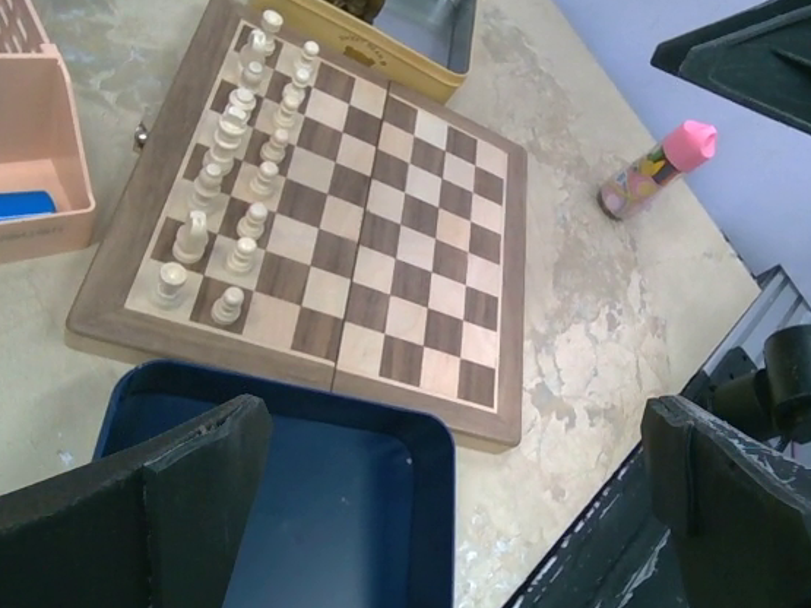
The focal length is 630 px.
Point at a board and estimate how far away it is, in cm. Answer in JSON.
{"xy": [364, 224], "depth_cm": 45.0}
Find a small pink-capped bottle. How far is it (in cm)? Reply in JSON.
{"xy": [653, 168], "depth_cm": 61.3}
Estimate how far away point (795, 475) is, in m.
0.09
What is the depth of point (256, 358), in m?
0.37
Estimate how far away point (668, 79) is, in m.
0.80
